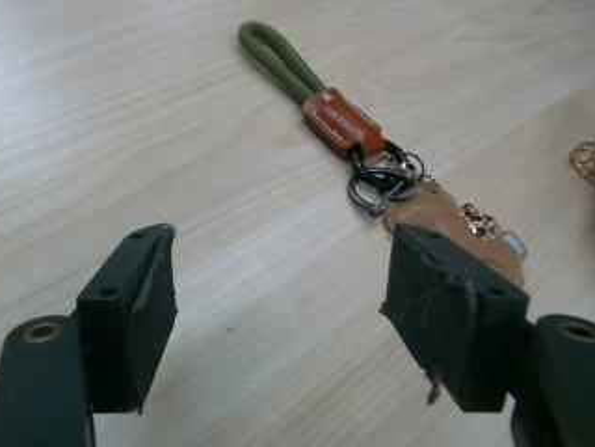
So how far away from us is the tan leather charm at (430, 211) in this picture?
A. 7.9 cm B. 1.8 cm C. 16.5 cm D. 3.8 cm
C.
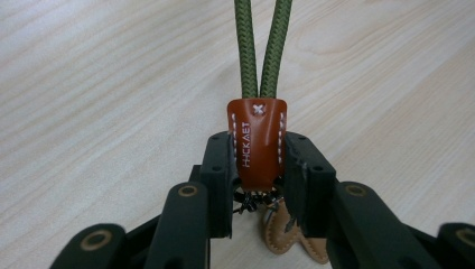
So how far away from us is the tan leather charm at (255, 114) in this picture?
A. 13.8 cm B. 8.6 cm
B.
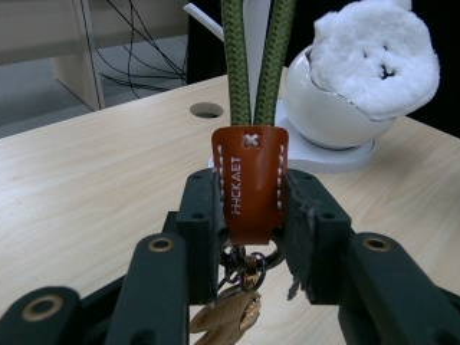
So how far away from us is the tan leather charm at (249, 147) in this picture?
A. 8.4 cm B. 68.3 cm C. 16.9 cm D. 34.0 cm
A.
